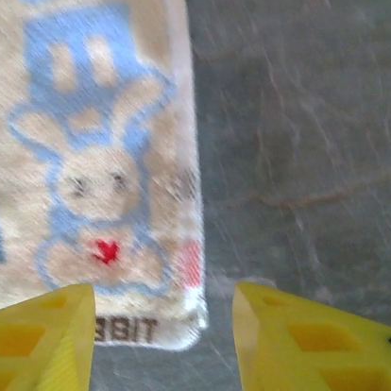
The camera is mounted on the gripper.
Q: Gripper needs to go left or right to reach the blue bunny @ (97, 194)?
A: Left
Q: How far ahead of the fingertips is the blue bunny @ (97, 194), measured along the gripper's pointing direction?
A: Approx. 4.5 centimeters
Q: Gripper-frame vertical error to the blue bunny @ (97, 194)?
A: Up: 0.4 centimeters
